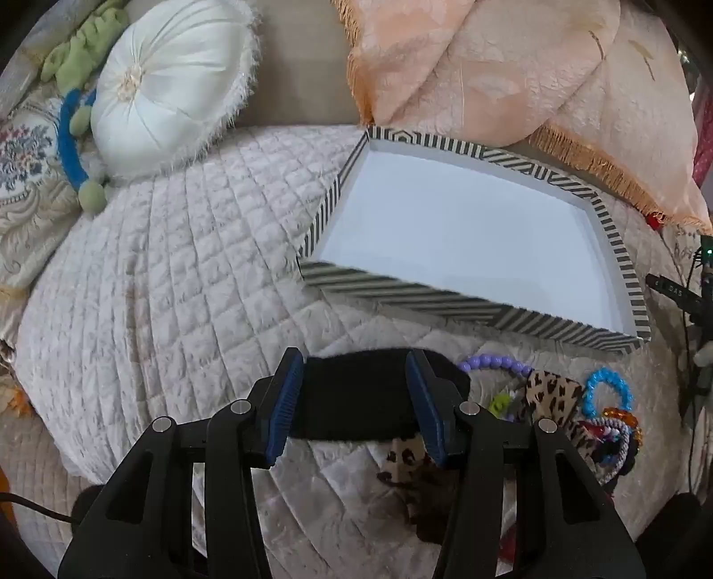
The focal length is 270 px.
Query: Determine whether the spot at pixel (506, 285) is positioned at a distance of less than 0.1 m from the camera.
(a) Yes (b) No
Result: b
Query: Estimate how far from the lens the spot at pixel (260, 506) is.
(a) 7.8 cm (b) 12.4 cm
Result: b
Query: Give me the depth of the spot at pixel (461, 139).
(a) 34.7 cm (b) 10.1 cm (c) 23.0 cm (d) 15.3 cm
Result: a
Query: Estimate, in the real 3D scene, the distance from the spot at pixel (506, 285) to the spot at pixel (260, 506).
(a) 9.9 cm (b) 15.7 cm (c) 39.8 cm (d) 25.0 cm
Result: d
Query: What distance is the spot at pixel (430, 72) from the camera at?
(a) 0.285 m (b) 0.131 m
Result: a
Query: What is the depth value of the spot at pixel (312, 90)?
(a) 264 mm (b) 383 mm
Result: b
